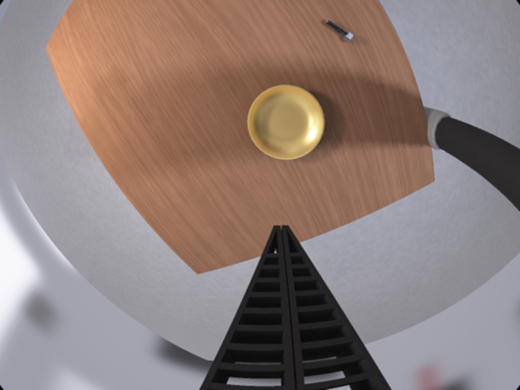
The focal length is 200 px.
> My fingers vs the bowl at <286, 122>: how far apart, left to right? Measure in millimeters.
28 millimetres to the right.
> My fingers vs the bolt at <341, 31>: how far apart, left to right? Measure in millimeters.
117 millimetres to the right.
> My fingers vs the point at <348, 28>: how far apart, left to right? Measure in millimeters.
135 millimetres to the right.
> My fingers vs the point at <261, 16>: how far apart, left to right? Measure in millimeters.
15 millimetres to the left.
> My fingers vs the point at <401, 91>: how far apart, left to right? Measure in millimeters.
252 millimetres to the right.
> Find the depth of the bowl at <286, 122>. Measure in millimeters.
335 millimetres.
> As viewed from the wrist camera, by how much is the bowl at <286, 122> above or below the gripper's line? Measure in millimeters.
26 millimetres up.
